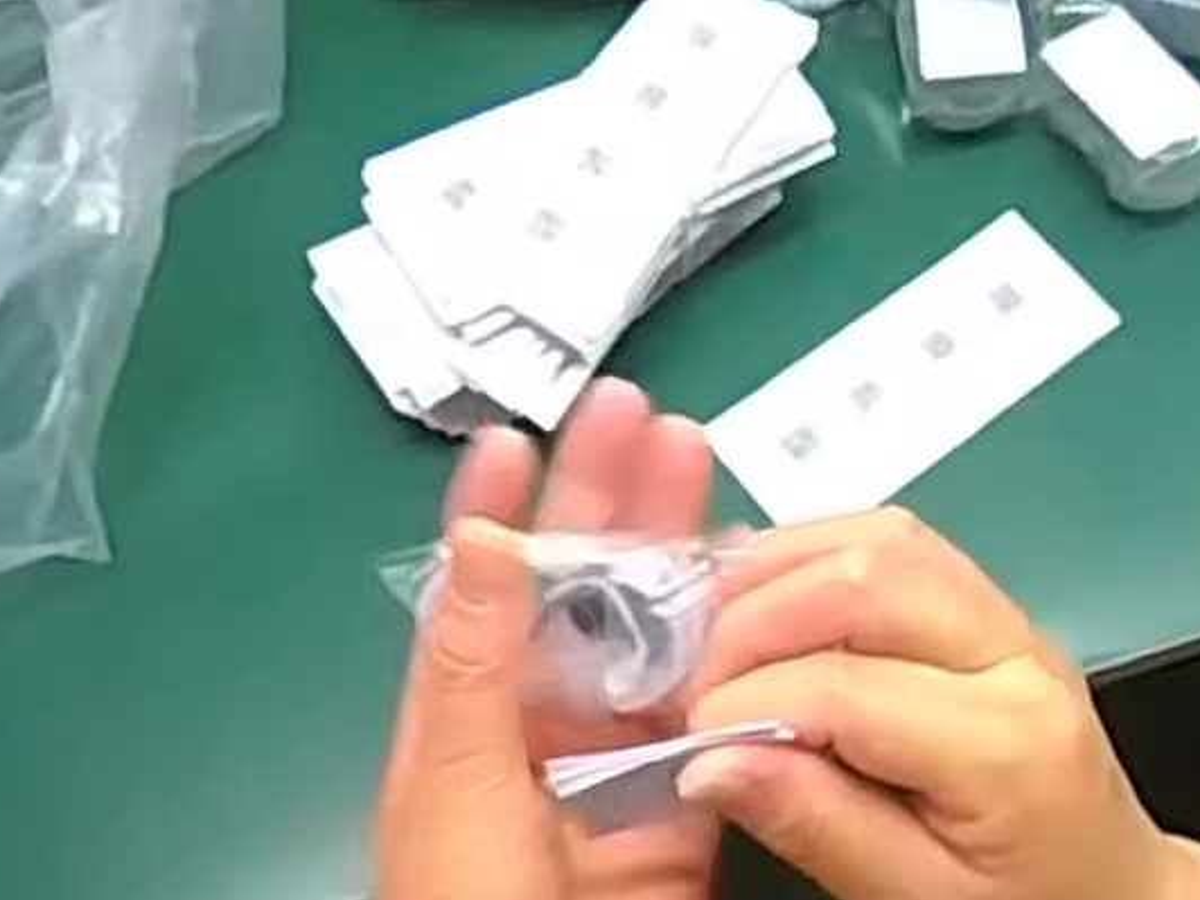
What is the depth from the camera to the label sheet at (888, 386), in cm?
50.2
